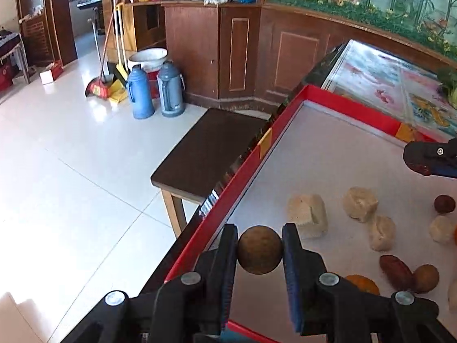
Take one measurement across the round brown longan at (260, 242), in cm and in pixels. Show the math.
Real size ≈ 2.2 cm
Opposite edges: (260, 225), (260, 275)
Size in the image = 275 - 225 = 50 px
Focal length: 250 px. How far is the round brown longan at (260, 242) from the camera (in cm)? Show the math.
Depth = focal length * real size / size in the image = 250 * 2.2 / 50 = 11.0 cm
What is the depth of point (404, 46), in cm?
100.2
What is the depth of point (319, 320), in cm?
6.2
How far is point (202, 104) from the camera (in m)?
1.56
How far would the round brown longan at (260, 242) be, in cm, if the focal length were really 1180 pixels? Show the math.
Depth = focal length * real size / size in the image = 1180 * 2.2 / 50 = 51.9 cm
